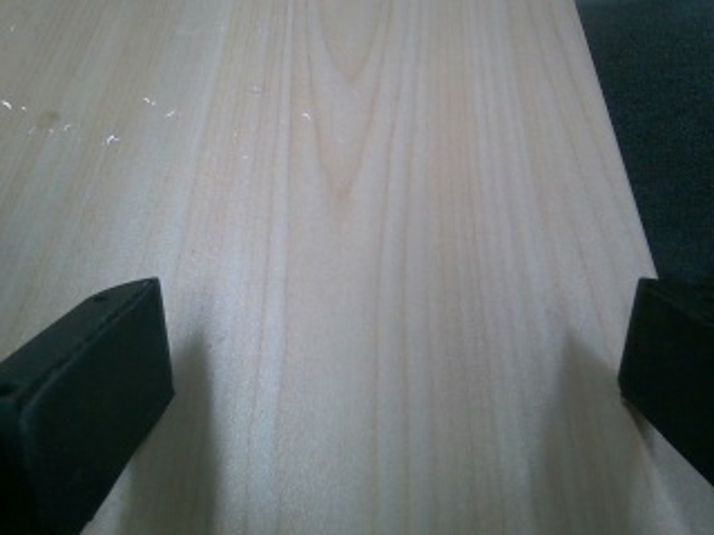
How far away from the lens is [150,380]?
0.258ft

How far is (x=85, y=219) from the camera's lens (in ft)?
0.38

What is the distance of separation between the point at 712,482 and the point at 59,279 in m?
0.13

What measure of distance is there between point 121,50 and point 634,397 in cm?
16.1

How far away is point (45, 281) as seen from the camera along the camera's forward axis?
4.22 inches

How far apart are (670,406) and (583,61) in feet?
0.37

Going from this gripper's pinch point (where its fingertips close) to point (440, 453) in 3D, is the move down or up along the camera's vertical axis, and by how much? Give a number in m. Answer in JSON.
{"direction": "down", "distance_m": 0.029}

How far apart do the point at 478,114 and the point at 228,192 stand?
72mm

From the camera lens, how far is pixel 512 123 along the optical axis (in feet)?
0.44

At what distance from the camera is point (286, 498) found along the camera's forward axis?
0.294ft

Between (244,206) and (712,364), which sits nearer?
(712,364)

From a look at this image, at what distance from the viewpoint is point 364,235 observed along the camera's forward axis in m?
0.12

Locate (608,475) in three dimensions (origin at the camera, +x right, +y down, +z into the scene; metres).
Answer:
(0.048, 0.040, 0.094)

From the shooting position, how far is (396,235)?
0.12 metres

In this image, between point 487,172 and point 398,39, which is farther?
point 398,39

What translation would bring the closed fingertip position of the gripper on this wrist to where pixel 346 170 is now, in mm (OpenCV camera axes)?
(-10, -33, 11)

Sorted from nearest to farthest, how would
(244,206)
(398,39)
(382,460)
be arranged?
(382,460)
(244,206)
(398,39)

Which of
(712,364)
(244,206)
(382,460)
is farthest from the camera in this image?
(244,206)

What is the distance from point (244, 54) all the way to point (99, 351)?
0.11m

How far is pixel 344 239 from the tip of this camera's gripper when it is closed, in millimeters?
17

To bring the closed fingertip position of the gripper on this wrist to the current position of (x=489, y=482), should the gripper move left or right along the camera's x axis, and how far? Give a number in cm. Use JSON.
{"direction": "right", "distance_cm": 1.8}

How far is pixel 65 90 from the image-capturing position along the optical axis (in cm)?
13.4

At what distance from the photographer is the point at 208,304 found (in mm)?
107

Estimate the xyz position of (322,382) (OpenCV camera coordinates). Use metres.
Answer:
(-0.007, 0.024, 0.100)

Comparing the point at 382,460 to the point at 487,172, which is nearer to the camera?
the point at 382,460

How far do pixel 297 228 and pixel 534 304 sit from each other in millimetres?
57

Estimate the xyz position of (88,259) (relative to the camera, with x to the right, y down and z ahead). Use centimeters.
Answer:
(-6.2, -0.2, 11.0)
